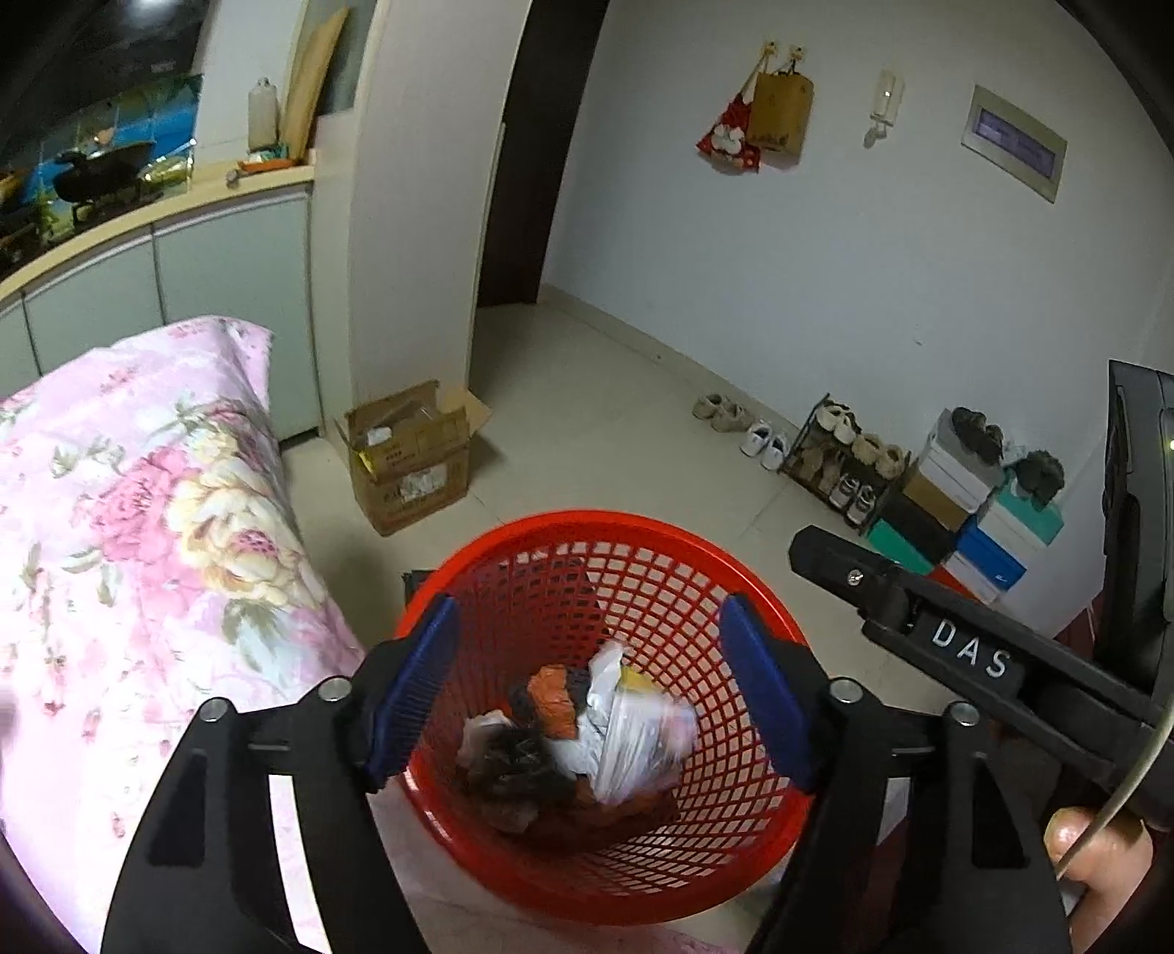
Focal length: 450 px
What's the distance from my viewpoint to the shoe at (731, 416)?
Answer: 1.634 m
